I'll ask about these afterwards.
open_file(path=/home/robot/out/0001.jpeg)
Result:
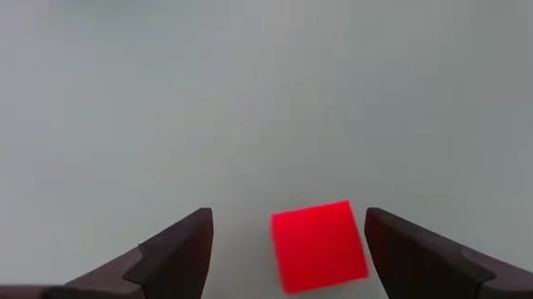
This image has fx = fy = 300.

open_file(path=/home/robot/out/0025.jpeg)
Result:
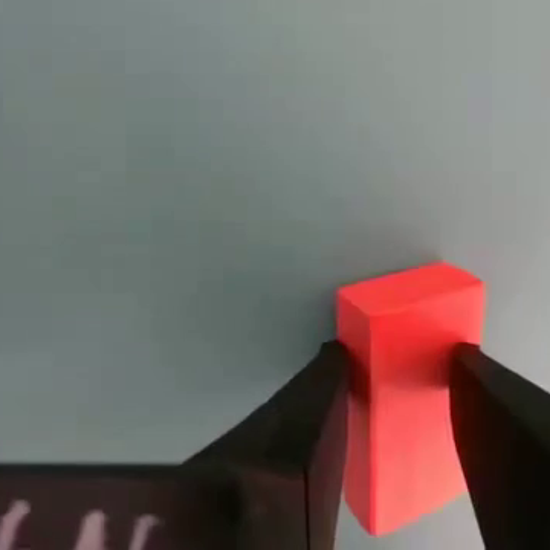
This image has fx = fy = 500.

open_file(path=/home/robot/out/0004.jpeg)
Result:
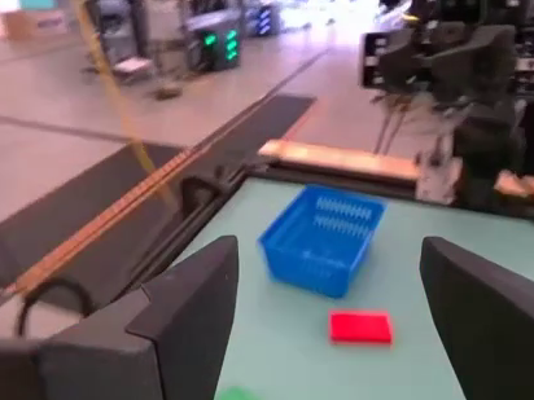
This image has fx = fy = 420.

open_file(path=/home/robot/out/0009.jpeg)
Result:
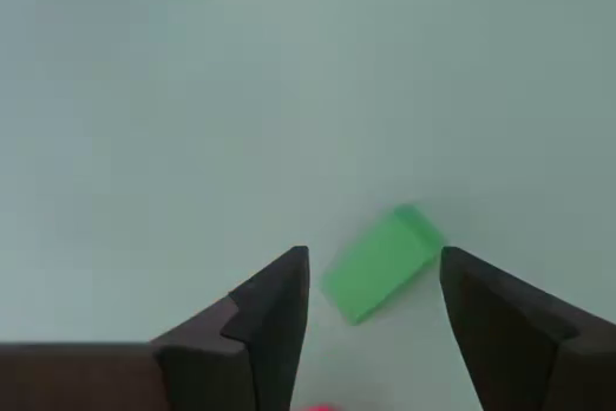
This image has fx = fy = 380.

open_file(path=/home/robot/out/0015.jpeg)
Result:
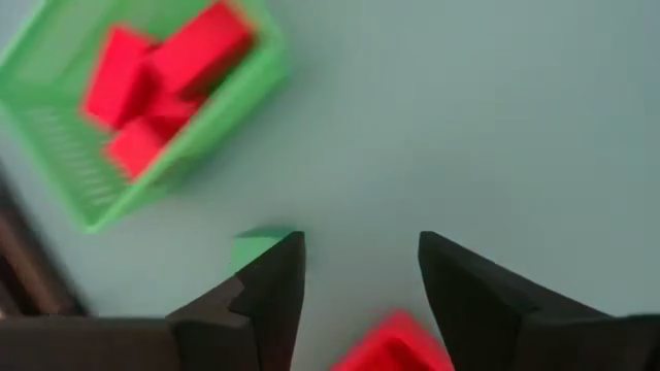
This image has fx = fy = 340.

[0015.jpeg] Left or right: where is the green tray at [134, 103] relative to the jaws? Left.
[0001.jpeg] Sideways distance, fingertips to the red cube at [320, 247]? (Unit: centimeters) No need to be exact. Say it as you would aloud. Right by one centimetre.
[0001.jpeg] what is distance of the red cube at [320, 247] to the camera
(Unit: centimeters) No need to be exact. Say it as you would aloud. Eleven centimetres.
